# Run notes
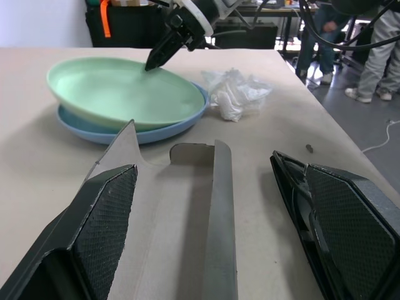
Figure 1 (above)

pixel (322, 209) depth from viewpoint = 9 cm.
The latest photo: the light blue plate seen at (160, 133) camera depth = 24 cm.
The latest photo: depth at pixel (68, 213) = 6 cm.
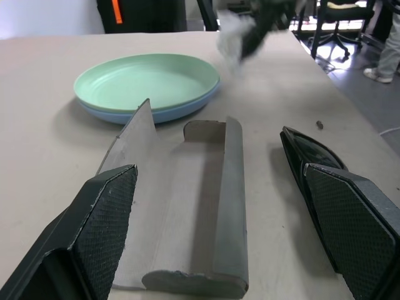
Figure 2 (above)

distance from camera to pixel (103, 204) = 7 cm.
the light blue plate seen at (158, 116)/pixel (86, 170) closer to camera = Pixel (86, 170).
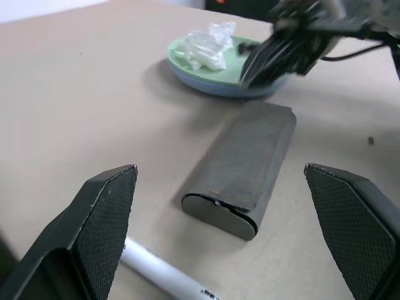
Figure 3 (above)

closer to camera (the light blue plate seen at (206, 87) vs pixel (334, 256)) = Pixel (334, 256).
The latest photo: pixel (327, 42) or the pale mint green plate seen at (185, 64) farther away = The pale mint green plate seen at (185, 64).
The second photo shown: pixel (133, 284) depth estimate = 13 cm.
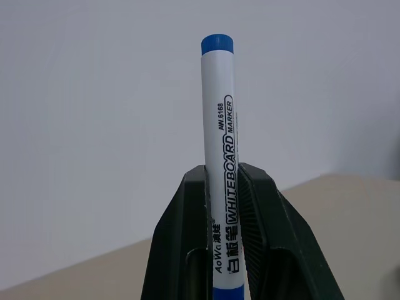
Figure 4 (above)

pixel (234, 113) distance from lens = 9 cm.
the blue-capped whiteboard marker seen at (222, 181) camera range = 9 cm.
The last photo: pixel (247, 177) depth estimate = 8 cm.
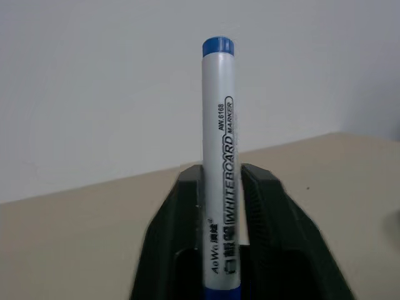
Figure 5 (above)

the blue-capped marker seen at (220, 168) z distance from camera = 9 cm.
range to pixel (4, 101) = 44 cm.
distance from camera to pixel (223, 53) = 9 cm.
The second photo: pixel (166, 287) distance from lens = 12 cm.
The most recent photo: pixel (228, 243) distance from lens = 9 cm.
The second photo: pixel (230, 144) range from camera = 19 cm.
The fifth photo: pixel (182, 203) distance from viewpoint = 7 cm.
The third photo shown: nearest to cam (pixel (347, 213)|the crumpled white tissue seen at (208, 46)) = Pixel (347, 213).
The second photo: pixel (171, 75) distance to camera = 37 cm.
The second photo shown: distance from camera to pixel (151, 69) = 38 cm.
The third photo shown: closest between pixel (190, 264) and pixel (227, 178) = Pixel (190, 264).
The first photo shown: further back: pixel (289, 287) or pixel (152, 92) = Pixel (152, 92).
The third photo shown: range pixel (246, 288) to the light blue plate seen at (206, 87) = 24 cm.
